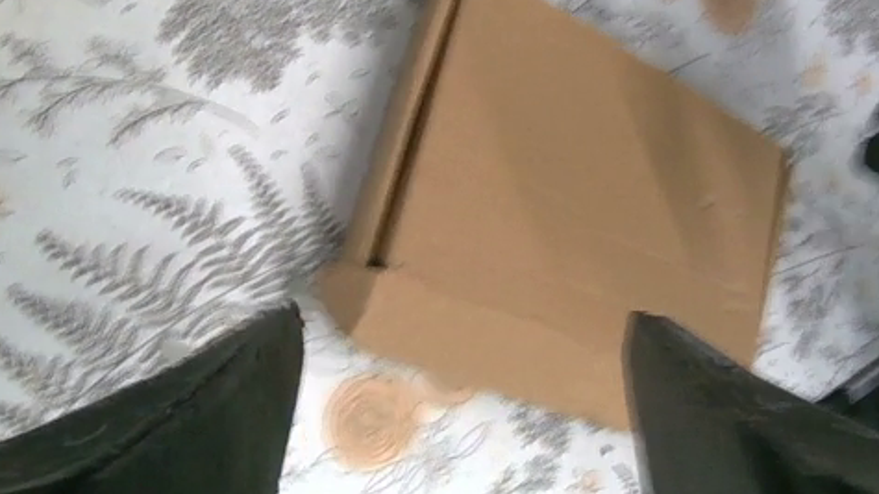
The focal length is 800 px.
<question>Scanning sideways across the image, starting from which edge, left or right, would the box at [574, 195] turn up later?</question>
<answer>left</answer>
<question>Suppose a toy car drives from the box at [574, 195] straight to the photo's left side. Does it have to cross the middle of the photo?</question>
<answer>yes</answer>
